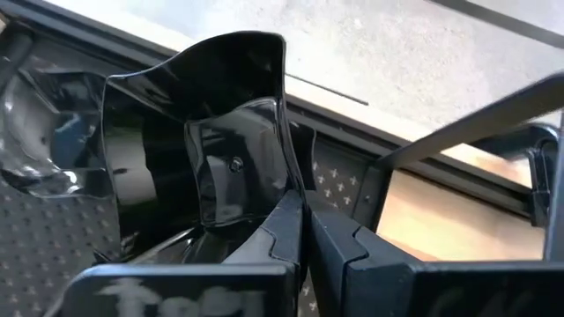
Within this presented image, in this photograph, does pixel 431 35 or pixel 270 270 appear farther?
pixel 431 35

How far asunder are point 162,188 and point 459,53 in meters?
1.426

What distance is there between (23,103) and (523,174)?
376mm

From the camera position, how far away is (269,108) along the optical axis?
129 mm

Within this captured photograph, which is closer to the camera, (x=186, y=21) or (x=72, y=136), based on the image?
(x=72, y=136)

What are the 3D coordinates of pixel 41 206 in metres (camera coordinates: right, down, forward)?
(-0.170, 0.036, 0.203)

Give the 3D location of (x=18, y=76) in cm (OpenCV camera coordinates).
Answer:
(-20.0, -6.1, 21.7)

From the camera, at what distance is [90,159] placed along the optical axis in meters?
0.205

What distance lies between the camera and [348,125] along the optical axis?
0.707ft

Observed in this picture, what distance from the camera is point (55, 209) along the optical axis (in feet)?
0.666

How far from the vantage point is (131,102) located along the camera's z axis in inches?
5.09

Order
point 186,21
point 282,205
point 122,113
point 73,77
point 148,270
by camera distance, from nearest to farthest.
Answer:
point 148,270
point 282,205
point 122,113
point 73,77
point 186,21

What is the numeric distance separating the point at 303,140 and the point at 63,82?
0.178 m

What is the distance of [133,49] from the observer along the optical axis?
0.218m

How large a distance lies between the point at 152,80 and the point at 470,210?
238 mm

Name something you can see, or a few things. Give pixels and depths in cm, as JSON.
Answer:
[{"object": "mini shaped plate", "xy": [207, 144], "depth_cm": 14.2}]

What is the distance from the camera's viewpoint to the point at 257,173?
13.4cm

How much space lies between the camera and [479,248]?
0.712ft
